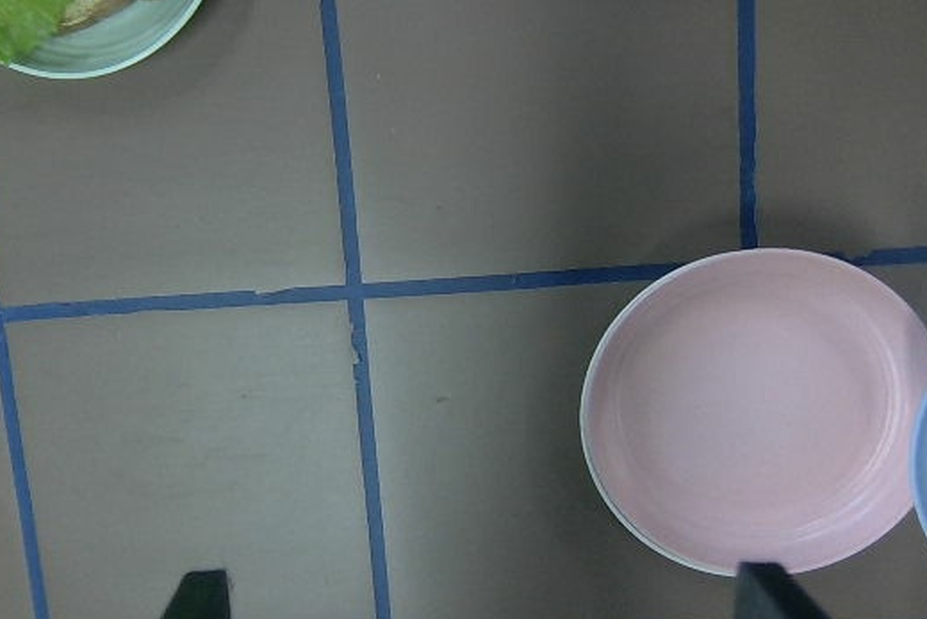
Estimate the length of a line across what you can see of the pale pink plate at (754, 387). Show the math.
Physical size ≈ 20.1 cm
Opposite edges: (724, 572), (783, 250)
Size in pixels = √((783 − 724)² + (572 − 250)²) = 327 px
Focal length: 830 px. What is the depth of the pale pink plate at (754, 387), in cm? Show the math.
Distance = focal length × physical size / size in pixels = 830 × 20.1 / 327 = 51.0 cm
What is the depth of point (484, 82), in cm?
49.9
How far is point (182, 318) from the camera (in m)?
0.54
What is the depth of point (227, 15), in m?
0.51
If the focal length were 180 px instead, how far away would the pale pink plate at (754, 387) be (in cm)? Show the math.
Distance = focal length × physical size / size in pixels = 180 × 20.1 / 327 = 11.1 cm
